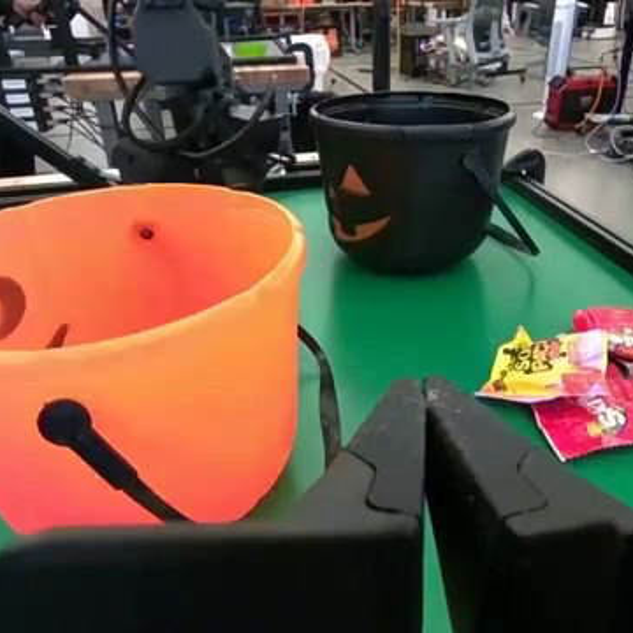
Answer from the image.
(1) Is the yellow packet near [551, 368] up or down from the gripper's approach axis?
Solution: Down.
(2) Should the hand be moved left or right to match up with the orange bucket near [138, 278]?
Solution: Left.
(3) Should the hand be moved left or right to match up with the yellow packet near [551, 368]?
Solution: Right.
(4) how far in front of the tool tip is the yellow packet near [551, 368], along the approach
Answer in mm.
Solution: About 222 millimeters.
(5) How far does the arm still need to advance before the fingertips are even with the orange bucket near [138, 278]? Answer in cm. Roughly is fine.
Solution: About 23 centimeters.
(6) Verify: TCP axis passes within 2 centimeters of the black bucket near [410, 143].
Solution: No.
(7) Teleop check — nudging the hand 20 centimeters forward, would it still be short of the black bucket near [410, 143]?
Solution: Yes.
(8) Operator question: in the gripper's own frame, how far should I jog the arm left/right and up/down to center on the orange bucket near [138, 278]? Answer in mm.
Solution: Left 143 millimeters; down 43 millimeters.
